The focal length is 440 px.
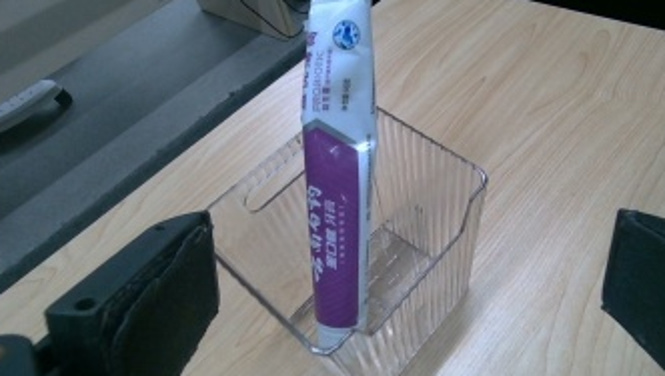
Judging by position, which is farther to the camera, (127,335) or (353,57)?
(353,57)

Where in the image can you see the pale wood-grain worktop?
[579,93]

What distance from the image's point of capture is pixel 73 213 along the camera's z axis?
1312mm

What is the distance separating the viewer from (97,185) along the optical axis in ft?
4.48

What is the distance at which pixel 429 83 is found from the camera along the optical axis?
40.5 centimetres

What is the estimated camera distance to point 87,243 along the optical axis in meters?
0.37

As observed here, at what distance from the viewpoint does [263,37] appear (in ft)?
5.66

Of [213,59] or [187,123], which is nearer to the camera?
[187,123]

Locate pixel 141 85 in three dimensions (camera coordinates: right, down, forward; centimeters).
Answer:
(-70.5, -38.1, 167.5)

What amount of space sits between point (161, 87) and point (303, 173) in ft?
5.16

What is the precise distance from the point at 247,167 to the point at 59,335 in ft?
1.09

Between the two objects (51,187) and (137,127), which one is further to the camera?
(137,127)

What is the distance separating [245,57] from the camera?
1.66 meters

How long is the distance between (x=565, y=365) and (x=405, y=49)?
13.07 inches

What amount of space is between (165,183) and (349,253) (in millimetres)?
234

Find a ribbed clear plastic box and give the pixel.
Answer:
(439, 235)

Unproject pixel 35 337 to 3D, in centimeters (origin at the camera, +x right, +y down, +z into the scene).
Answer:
(-21.1, 10.7, 31.9)

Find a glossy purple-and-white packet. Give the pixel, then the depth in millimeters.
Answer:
(339, 165), 217 millimeters

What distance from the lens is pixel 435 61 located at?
0.42 meters

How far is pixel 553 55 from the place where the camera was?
1.290 ft
